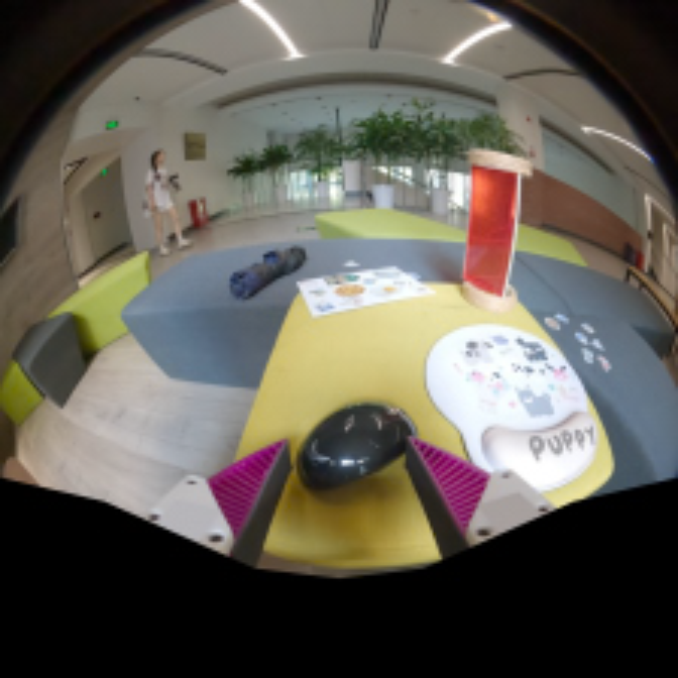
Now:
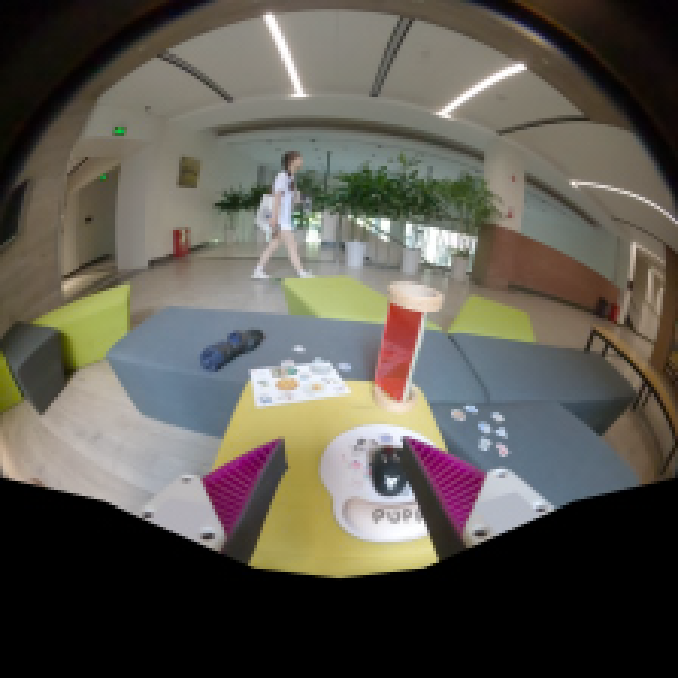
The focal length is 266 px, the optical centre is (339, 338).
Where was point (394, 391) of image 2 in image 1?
[493, 283]
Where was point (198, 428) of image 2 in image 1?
[235, 381]
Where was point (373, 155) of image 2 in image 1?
[384, 104]
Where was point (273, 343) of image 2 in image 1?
[319, 263]
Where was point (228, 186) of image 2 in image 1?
[239, 152]
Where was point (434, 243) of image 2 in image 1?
[459, 187]
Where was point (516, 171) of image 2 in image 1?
[530, 112]
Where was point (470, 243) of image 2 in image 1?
hidden
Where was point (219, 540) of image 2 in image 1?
on the gripper
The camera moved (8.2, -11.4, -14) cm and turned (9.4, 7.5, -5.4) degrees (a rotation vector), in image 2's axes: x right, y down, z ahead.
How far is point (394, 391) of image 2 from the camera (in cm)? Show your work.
Match in image 1: (493, 283)
Lens distortion: too large to triangulate
Depth by eye ~ 54.0 cm
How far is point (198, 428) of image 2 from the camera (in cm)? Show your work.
Match in image 1: (235, 381)
Lens distortion: too large to triangulate
Depth by eye ~ 87.1 cm
